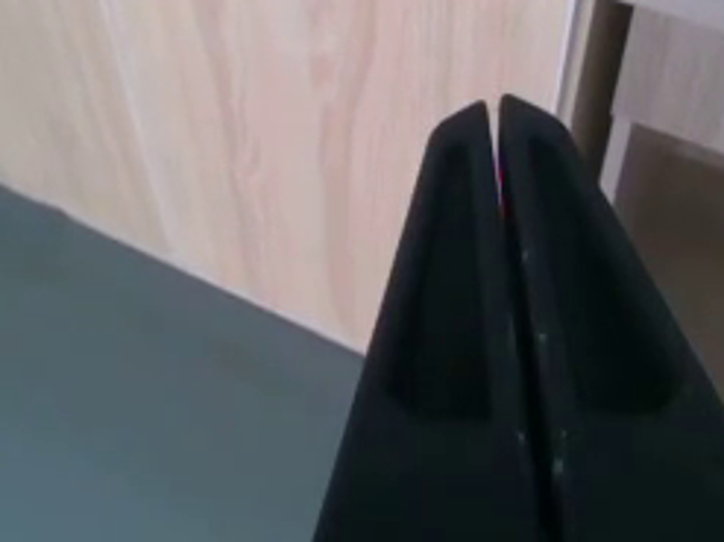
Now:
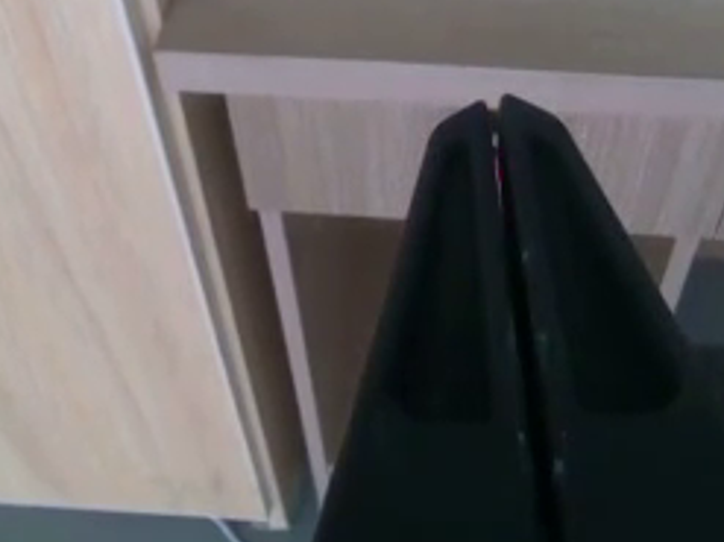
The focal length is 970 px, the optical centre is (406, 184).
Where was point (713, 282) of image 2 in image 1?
out of view
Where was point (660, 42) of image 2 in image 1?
out of view
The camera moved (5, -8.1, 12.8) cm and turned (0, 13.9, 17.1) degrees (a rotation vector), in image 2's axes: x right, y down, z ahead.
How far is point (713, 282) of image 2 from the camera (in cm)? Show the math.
In image 1: out of view, so can't triangulate
Depth by eye ≈ 115.2 cm
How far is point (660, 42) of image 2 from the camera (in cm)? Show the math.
In image 1: out of view, so can't triangulate
Depth by eye ≈ 47.5 cm
